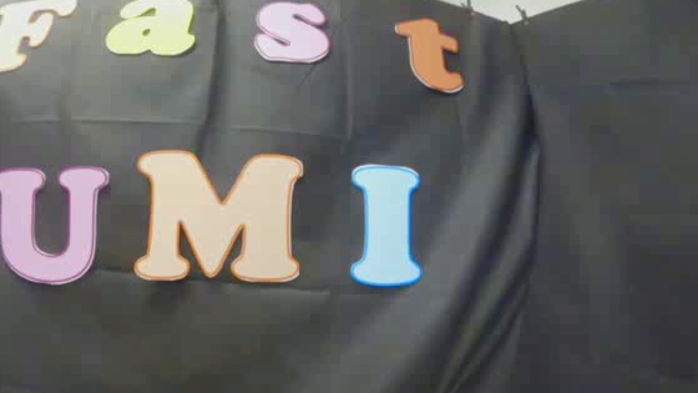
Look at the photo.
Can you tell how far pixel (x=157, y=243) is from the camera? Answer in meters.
About 0.831 meters
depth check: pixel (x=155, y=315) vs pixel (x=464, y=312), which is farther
Pixel (x=464, y=312)
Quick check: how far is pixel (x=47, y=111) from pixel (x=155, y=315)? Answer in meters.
About 0.666 meters
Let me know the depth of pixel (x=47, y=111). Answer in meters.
About 0.822 meters
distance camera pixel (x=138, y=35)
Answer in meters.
About 0.932 meters
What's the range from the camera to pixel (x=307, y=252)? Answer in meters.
About 0.918 meters
